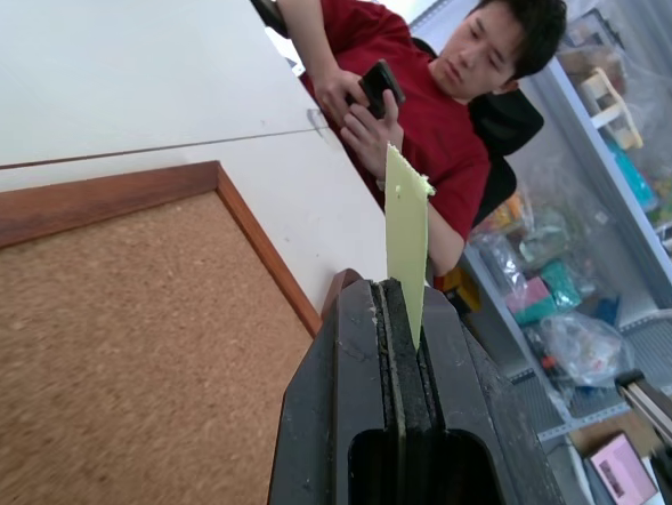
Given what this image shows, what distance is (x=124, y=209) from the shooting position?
194 millimetres

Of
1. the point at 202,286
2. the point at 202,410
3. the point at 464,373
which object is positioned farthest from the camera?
the point at 202,286

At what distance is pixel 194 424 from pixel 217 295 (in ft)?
0.216

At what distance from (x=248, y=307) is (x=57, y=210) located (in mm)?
98

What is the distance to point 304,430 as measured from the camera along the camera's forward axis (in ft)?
0.197

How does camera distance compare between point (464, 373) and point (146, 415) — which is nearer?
point (464, 373)

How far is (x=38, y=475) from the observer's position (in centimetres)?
12.1

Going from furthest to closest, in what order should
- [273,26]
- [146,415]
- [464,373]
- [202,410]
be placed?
[273,26] > [202,410] > [146,415] > [464,373]

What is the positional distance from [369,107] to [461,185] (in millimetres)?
270

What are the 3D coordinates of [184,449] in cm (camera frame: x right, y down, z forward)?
(-5.5, 7.1, 16.0)

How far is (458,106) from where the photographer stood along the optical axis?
91.9 cm

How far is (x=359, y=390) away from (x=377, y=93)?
0.751 meters

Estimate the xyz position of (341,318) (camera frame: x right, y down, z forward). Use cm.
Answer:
(0.1, 1.1, 7.5)

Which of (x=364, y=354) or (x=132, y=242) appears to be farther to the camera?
(x=132, y=242)

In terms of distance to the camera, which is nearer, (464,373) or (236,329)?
(464,373)

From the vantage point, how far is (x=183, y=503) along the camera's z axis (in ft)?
0.491

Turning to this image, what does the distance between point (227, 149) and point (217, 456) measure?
0.695 feet

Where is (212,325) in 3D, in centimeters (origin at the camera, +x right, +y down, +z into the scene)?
(-5.6, 3.3, 20.4)

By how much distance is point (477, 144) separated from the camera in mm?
932

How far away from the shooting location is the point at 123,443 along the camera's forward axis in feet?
0.472

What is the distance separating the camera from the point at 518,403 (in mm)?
61

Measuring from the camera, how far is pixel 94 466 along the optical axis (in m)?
0.133
